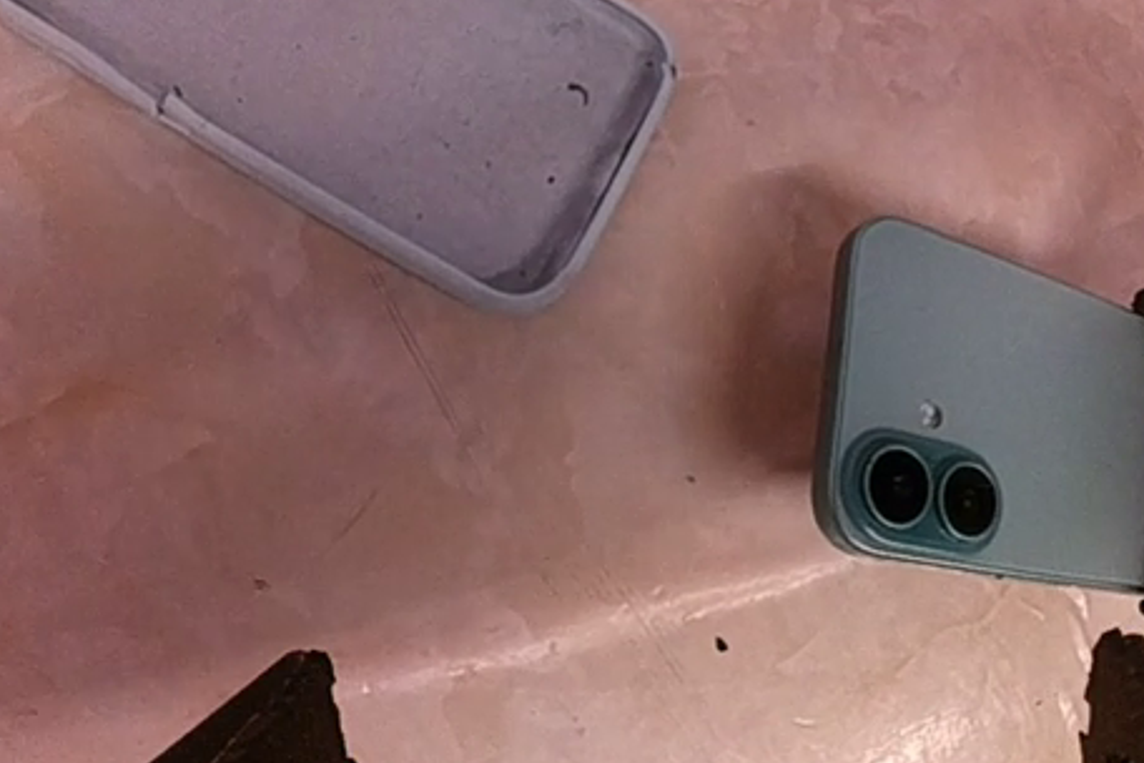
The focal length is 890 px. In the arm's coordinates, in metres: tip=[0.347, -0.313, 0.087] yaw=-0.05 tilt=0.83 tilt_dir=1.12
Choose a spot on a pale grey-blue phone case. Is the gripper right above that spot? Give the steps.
Pale grey-blue phone case: pixel (349, 38)
Spot straight below the gripper: (556, 631)
Error right in the picture ≈ -0.050 m
Error up in the picture ≈ 0.120 m
Picture right, in the arm's axes = (cos(yaw), sin(yaw)) = (cos(-0.05), sin(-0.05)) = (0.999, -0.050)
Picture up, in the arm's axes = (-sin(yaw), cos(yaw)) = (0.050, 0.999)
Move = error right × picture right + error up × picture up = -0.050 × (0.999, -0.050) + 0.120 × (0.050, 0.999) = (-0.044, 0.122) m
Target = tip + move = (0.347, -0.313) + (-0.044, 0.122) = (0.303, -0.191) m
Distance to move = √((-0.044)² + 0.122²) = 0.130 m
Lined up (within 0.02 m)? 0.130 ≥ 0.02, so no
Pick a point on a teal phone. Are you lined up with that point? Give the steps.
Teal phone: pixel (1042, 412)
Spot straight below the gripper: (556, 631)
Error right in the picture ≈ 0.098 m
Error up in the picture ≈ 0.042 m
Picture right, in the arm's axes = (cos(yaw), sin(yaw)) = (cos(-0.05), sin(-0.05)) = (0.999, -0.050)
Picture up, in the arm's axes = (-sin(yaw), cos(yaw)) = (0.050, 0.999)
Move = error right × picture right + error up × picture up = 0.098 × (0.999, -0.050) + 0.042 × (0.050, 0.999) = (0.100, 0.037) m
Target = tip + move = (0.347, -0.313) + (0.100, 0.037) = (0.447, -0.276) m
Distance to move = √(0.100² + 0.037²) = 0.107 m
Lined up (within 0.02 m)? 0.107 ≥ 0.02, so no
